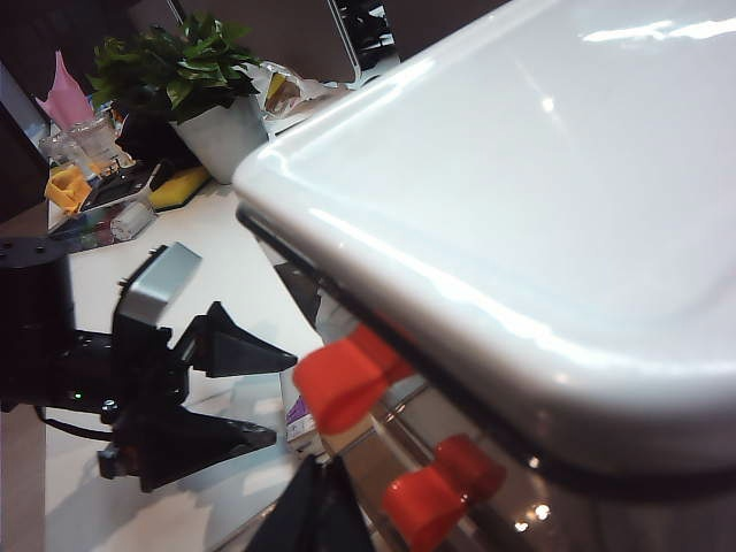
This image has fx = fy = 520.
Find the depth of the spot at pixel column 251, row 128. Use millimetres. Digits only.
907
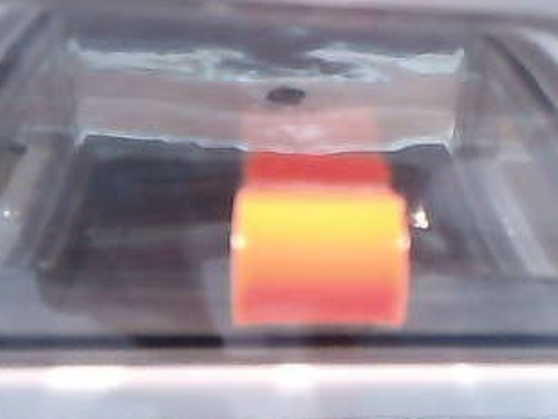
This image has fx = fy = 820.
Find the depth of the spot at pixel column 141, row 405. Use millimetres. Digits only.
93
